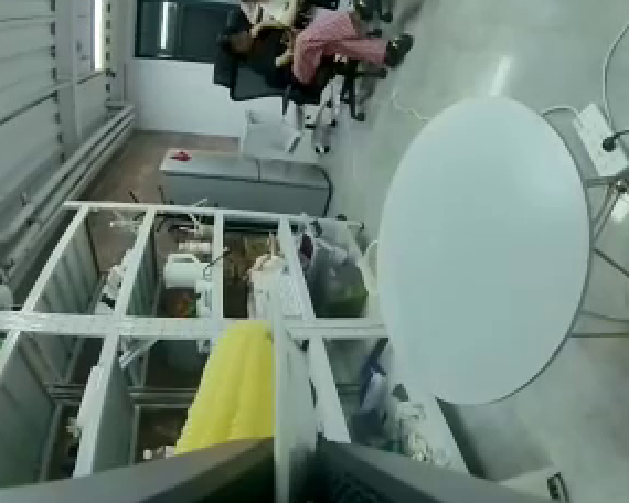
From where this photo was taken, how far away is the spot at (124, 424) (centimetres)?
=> about 121.1 cm
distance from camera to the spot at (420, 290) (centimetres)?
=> about 60.2 cm
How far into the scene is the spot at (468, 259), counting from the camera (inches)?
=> about 19.0 in
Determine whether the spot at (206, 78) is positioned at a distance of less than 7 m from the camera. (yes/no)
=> yes
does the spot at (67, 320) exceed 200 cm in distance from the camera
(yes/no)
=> no
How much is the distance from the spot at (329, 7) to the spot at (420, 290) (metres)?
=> about 2.270 m
